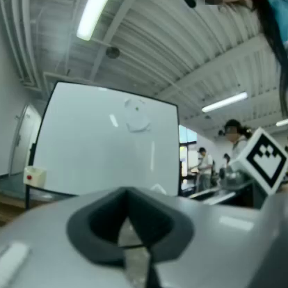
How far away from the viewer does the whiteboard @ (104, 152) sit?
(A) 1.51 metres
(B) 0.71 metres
B
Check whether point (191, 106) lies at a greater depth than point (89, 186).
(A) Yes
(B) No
A
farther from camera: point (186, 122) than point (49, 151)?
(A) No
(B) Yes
B
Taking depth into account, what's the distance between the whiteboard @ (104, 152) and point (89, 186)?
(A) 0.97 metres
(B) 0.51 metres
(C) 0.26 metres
C
